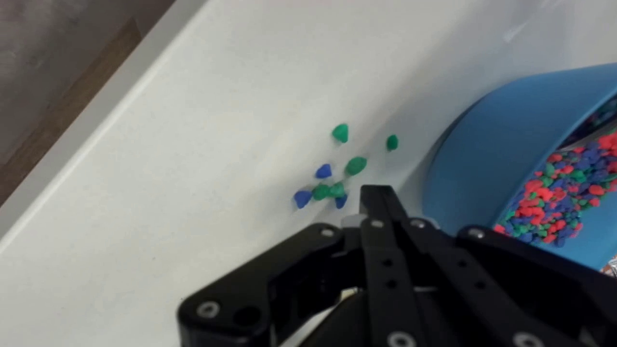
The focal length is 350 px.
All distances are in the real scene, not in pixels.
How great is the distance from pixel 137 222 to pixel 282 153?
0.068 m

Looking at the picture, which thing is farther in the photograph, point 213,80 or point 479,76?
point 479,76

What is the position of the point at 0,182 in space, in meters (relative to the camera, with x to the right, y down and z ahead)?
(-0.299, 0.007, 0.342)

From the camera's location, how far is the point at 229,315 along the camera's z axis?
0.277 ft

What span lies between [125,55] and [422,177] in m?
0.287

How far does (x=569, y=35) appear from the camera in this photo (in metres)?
0.202

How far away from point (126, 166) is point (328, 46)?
0.092m

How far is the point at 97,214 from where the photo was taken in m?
0.138

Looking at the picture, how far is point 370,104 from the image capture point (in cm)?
16.8

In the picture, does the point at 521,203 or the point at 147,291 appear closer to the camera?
the point at 147,291

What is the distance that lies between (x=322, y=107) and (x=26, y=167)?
33.6cm

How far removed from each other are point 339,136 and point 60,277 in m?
0.132

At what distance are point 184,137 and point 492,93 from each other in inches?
6.17

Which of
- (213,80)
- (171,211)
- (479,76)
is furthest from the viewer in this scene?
(479,76)

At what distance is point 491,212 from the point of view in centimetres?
13.8

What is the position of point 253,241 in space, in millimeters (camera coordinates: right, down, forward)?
(-29, 34, 181)

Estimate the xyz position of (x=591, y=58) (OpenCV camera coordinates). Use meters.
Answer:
(0.175, -0.073, 0.221)

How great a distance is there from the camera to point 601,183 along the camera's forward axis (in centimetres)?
23.9

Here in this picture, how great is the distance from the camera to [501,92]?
0.598 feet

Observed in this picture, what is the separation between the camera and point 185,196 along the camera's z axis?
151 millimetres

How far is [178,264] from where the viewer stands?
6.59 inches

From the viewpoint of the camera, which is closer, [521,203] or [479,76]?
[479,76]

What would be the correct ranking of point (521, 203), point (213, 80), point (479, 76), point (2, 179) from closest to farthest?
point (213, 80), point (479, 76), point (521, 203), point (2, 179)
